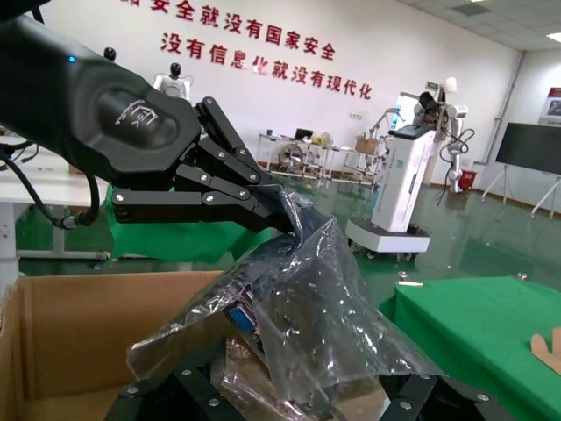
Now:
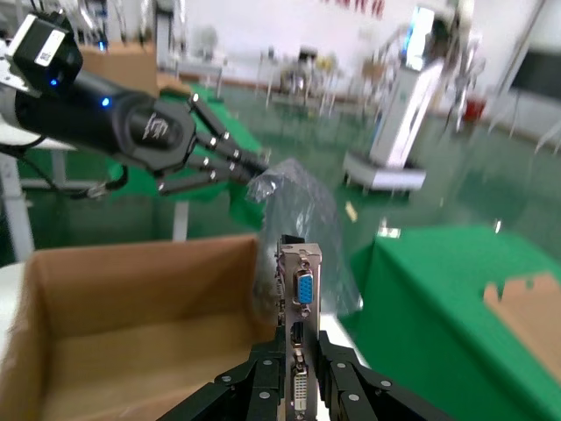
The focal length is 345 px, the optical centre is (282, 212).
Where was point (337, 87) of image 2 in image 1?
[333, 162]
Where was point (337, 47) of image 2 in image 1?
[330, 129]
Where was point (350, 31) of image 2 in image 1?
[341, 111]
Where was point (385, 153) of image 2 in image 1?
[387, 217]
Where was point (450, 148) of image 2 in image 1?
[449, 215]
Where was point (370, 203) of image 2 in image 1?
[376, 268]
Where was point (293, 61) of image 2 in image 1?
[290, 140]
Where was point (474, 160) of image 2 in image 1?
[474, 225]
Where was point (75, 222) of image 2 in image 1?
hidden
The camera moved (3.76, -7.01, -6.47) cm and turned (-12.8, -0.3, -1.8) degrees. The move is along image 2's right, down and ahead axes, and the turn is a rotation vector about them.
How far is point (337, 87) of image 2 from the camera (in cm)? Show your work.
Same point in image 1: (333, 162)
Lens distortion: small
With the camera's turn undone = (333, 162) rotated by (12.8, 0.3, 1.8) degrees = (341, 81)
Shift in y = 81 - 87 = -6 px, too small to triangulate
Estimated depth ~ 543.9 cm
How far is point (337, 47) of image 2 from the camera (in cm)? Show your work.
Same point in image 1: (330, 129)
Lens distortion: small
With the camera's turn undone = (330, 129) rotated by (12.8, 0.3, 1.8) degrees = (340, 43)
Shift in y = 43 - 47 = -4 px, too small to triangulate
Estimated depth ~ 516.6 cm
